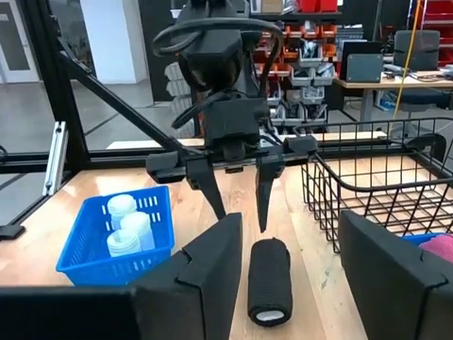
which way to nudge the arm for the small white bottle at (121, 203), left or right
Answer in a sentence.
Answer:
For alignment with the small white bottle at (121, 203), the direction of travel is left.
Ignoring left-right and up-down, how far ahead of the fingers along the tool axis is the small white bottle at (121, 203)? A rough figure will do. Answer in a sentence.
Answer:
Along where the gripper points, the separation between its tips and the small white bottle at (121, 203) is 258 millimeters.
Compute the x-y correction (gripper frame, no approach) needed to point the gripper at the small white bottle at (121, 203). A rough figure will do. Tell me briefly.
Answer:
You'd move 192 millimeters left and 123 millimeters down.
